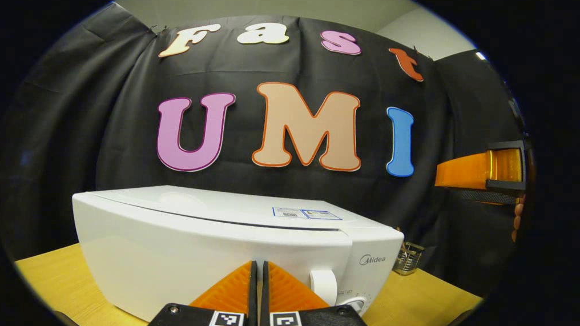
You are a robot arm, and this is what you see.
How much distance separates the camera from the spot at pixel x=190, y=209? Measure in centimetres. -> 17.2 cm
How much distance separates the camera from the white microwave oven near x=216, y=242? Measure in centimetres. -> 12.3 cm
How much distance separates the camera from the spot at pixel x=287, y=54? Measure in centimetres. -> 58.9 cm
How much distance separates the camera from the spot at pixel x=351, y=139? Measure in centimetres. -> 55.8 cm
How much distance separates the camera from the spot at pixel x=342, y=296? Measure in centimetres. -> 13.8 cm
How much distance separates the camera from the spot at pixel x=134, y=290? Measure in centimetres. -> 10.3 cm
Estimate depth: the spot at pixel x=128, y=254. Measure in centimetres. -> 10.9 cm
